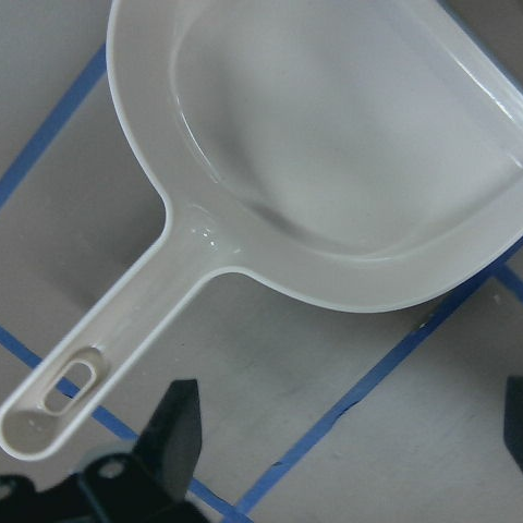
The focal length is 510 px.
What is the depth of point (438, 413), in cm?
32.3
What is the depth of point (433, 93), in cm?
27.8
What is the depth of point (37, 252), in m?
0.302
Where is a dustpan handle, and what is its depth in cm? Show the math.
Pixel: (38, 418)
Edges: (7, 451), (212, 228)
Apparent size = √((212 - 7)² + (451 - 228)²) = 303 px
True size ≈ 13.6 cm
Depth = focal length · true size / apparent size = 510 · 13.6 / 303 = 22.9 cm
